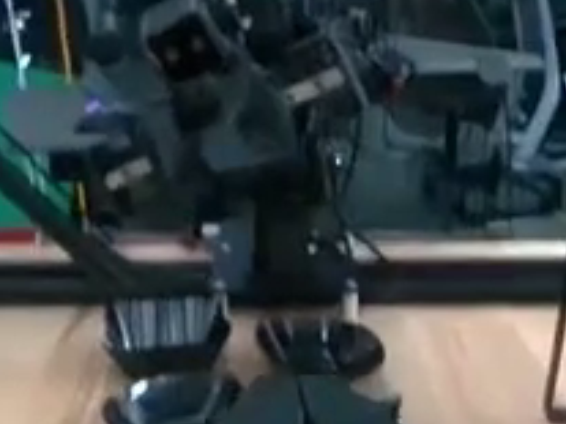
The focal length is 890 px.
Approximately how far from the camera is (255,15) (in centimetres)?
58.0

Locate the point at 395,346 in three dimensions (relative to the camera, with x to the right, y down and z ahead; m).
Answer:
(0.082, 0.099, 0.656)

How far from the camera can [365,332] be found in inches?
24.06

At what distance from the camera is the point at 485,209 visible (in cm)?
346.8

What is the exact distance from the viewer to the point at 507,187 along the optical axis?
3.41m

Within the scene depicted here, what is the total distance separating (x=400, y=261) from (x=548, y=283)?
0.13m

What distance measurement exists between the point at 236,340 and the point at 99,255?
5.56 inches

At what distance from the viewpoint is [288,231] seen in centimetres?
72.5

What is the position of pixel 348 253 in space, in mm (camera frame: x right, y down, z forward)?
(54, 35, 755)

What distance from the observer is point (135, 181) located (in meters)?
0.56

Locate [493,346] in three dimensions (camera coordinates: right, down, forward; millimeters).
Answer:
(153, 99, 657)

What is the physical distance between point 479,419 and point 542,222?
2.96 m

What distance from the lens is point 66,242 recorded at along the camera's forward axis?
0.72 metres

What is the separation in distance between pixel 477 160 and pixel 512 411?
302.0 cm

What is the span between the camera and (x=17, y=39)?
3.67m

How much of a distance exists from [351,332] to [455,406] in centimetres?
8.8

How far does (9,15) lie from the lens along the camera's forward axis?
364.9cm

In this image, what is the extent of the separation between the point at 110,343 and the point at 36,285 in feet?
0.58
